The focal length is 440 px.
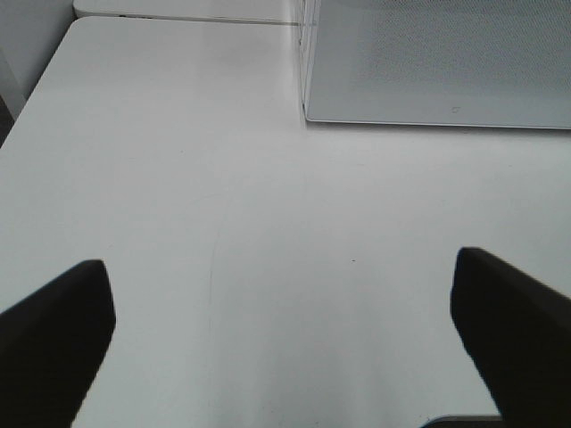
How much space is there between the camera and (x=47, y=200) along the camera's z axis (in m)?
0.45

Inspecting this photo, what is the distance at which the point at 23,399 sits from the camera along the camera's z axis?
8.2 cm

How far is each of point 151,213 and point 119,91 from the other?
0.699 ft

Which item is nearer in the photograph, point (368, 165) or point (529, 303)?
point (529, 303)

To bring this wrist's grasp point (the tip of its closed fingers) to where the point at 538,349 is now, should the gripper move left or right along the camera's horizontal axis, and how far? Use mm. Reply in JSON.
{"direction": "right", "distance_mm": 50}

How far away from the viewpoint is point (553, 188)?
0.49 meters

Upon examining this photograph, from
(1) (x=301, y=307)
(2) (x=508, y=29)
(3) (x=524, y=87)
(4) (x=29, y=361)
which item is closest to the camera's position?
(4) (x=29, y=361)

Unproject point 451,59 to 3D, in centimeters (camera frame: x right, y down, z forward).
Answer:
(17.9, -14.4, 47.2)

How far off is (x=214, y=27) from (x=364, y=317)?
1.670 ft

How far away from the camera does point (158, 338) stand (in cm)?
36.3

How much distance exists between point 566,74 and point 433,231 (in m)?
0.23

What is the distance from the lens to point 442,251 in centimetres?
43.3

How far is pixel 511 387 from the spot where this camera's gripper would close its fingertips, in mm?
56

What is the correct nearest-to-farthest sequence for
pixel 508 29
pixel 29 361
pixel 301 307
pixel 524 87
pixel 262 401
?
1. pixel 29 361
2. pixel 262 401
3. pixel 301 307
4. pixel 508 29
5. pixel 524 87

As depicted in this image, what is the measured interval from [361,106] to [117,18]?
1.397 feet

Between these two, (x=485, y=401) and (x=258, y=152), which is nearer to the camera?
(x=485, y=401)

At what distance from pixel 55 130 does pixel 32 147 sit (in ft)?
0.11

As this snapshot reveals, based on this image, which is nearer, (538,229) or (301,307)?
(301,307)

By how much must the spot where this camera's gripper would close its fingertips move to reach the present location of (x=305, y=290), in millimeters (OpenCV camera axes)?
(20, 55, 278)

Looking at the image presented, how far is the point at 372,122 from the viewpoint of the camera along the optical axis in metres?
0.54

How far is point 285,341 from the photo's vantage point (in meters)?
0.37

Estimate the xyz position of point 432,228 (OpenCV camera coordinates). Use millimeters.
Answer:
(151, 35, 451)

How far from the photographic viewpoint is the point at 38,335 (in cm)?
8.8

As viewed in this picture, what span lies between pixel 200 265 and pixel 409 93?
0.30 meters

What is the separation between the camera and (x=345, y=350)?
14.34 inches

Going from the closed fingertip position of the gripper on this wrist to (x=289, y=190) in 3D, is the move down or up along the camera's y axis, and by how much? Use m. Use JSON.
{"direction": "up", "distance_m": 0.036}

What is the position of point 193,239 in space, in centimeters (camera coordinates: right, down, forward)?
(-8.8, 4.4, 42.8)
